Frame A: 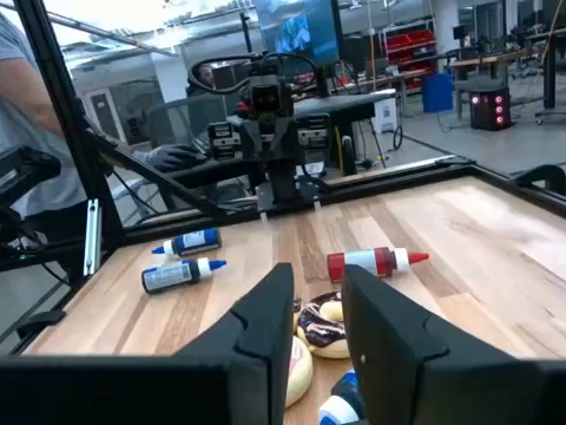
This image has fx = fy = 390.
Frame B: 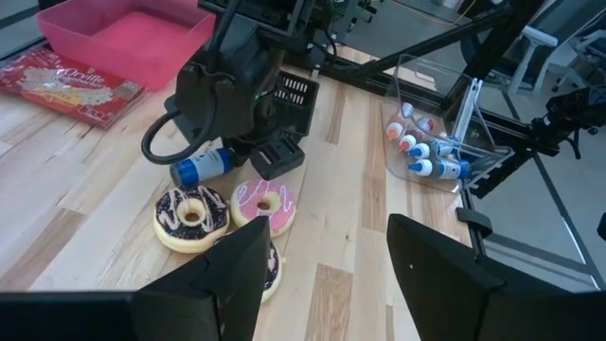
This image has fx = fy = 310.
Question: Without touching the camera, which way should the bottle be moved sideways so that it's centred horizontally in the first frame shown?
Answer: Left

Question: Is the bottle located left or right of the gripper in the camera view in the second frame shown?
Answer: Left

